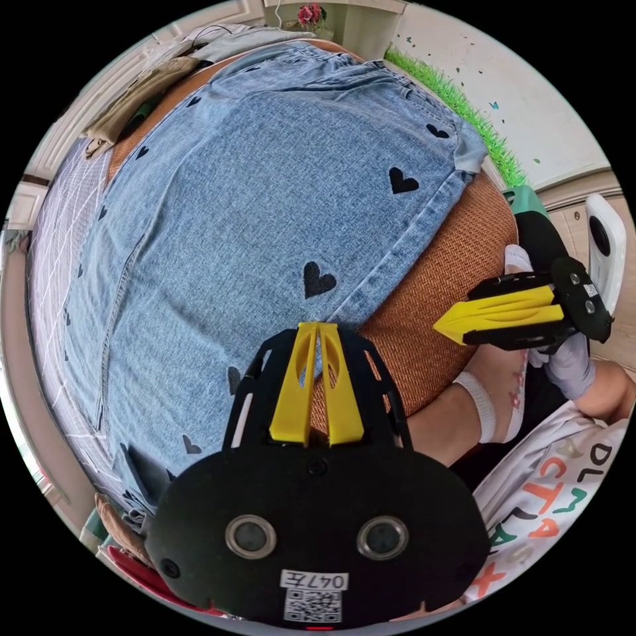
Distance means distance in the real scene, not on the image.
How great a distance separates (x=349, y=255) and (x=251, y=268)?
0.200 m

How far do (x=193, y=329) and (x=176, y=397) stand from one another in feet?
0.692

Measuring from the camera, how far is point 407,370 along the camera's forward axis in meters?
0.375

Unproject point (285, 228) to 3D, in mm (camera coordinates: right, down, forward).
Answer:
(-70, -195, 347)

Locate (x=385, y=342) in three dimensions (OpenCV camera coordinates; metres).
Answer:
(0.137, 0.037, 0.370)

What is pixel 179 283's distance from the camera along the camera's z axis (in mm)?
361

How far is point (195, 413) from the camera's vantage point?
1.279ft

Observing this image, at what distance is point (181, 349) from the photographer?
383 mm

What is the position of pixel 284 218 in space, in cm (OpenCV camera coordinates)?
(-7.2, -21.7, 34.3)

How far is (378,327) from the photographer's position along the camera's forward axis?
14.48 inches

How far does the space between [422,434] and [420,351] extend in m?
0.186

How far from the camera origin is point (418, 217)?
0.322 metres

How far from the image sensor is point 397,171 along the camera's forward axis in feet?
1.011

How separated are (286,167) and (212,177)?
0.175m

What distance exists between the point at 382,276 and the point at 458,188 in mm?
317

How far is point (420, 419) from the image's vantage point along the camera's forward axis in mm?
367

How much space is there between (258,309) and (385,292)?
0.834 ft

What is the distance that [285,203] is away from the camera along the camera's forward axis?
13.23 inches
